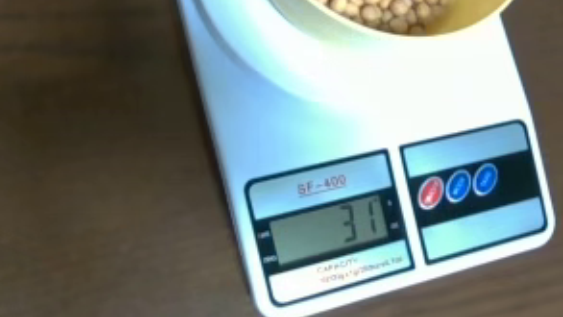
What's the spatial distance between the spot at pixel <535, 62> and the spot at pixel <381, 210> in centimetres?
13.1 cm

What's the spatial distance between the spot at pixel <537, 68> and the spot at pixel <331, 312> in centimetres?
17.2 cm

What's the spatial distance between the spot at pixel <254, 25> and the spot at pixel <473, 98> in centimetres?
11.0 cm

From where this photo was taken, how far away is the spot at pixel <381, 210> in centimetres?
27.6 cm

please estimate depth for the spot at pixel <537, 68>
(Unit: centimetres)
33.3 cm

Looking at this photo, is the spot at pixel <254, 25> farther from the camera than the spot at pixel <535, 62>? Reply YES or NO.
NO

